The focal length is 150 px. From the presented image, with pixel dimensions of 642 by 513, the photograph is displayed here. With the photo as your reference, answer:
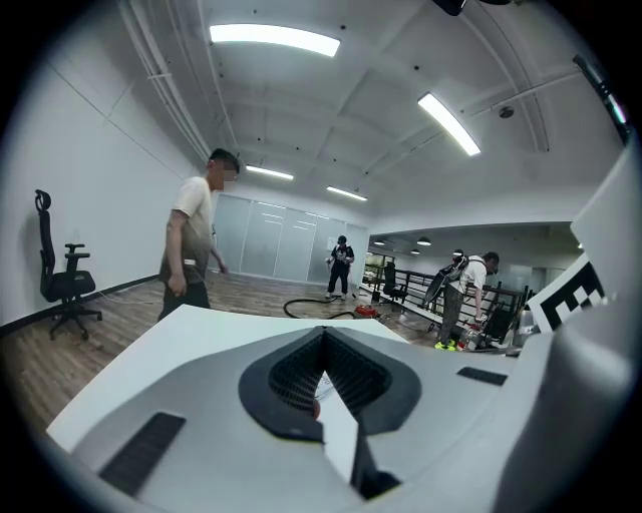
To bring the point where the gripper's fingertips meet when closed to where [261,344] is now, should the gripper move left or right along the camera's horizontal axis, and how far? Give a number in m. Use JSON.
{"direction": "left", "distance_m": 0.043}

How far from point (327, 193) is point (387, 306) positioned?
3845mm

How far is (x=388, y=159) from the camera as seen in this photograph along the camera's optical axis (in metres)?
3.213

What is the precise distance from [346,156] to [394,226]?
235.0 cm

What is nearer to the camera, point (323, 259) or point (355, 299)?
point (355, 299)

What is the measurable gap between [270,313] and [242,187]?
12.806 ft

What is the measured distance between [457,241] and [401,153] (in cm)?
301.3

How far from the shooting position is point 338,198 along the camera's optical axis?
4911 mm

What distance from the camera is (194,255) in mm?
675

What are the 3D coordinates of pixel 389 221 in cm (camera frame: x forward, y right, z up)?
(433.8, 207.8, 101.1)

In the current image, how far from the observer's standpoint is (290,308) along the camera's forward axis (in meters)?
2.464

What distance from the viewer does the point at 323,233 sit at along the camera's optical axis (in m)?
4.792

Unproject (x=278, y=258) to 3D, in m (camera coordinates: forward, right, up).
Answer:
(4.411, -1.282, -0.090)

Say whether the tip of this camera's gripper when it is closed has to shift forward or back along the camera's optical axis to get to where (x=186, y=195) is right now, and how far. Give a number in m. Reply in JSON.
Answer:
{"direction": "forward", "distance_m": 0.453}

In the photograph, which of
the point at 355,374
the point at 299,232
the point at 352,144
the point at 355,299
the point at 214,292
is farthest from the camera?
the point at 299,232

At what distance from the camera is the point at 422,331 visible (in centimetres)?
218.9

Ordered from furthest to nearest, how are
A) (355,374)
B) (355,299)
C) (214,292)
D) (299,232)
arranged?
(299,232)
(355,299)
(214,292)
(355,374)

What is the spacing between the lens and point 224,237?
3991 mm

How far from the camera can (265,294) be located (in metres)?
2.914

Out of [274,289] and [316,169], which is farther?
[316,169]

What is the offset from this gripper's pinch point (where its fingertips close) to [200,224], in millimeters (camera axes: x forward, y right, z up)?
(564, -653, 214)

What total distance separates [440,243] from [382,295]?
2.568 meters

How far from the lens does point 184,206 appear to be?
1.812 ft

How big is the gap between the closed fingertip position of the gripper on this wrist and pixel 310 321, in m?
0.547

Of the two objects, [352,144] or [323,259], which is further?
[323,259]

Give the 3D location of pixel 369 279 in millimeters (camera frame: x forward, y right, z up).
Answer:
(5183, 1702, -853)

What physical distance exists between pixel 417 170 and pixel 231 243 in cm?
541.1
